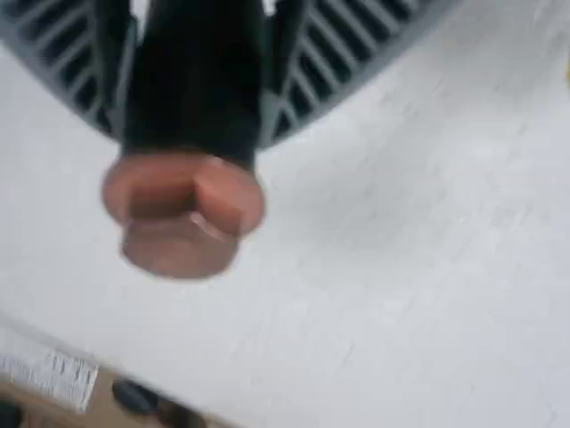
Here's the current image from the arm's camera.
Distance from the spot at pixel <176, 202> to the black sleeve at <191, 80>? Around 3.0 centimetres, point to point.
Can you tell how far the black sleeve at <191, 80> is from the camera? About 10.0 centimetres from the camera.
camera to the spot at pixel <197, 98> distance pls About 9.8 centimetres from the camera.
